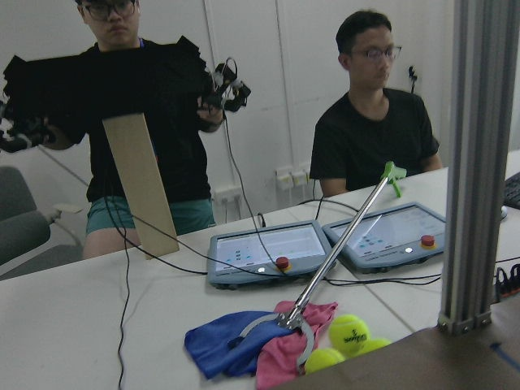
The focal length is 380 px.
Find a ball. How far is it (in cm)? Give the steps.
Pixel: (323, 357)
Edge pixels: (305, 364), (339, 352)
Size in the image = √((339 − 305)² + (364 − 352)²) = 36 px
Actual size ≈ 5.6 cm
Distance = focal length × actual size / size in the image = 380 × 5.6 / 36 = 59.1 cm
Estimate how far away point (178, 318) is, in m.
0.78
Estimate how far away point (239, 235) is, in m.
1.04
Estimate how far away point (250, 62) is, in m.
2.38
